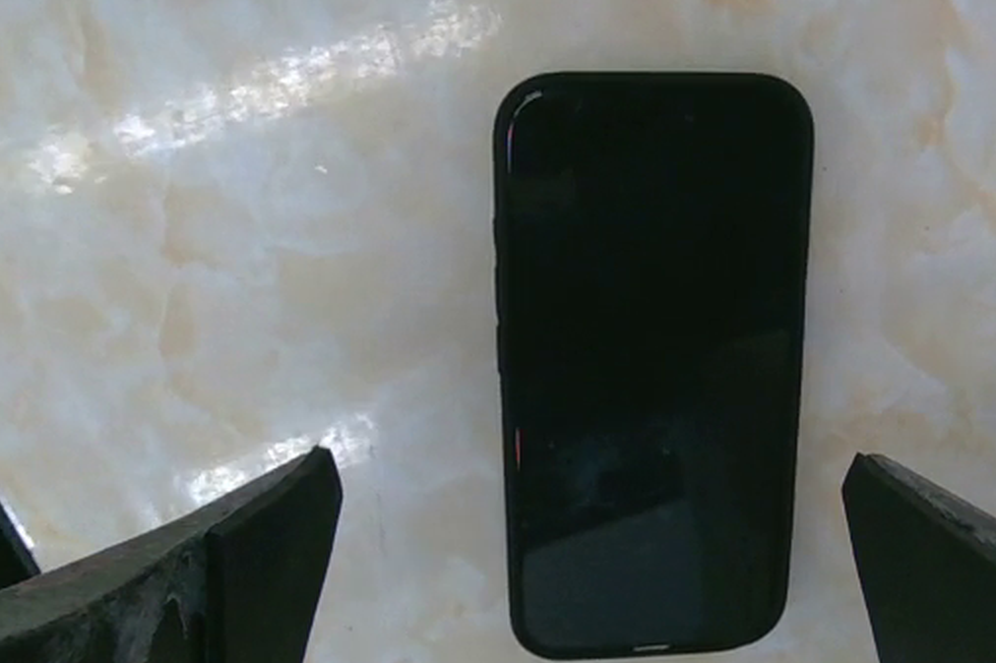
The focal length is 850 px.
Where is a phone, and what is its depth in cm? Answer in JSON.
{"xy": [652, 164], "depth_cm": 20.1}
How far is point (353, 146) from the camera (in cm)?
19.8
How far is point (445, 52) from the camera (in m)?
0.195
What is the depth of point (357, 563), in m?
0.226
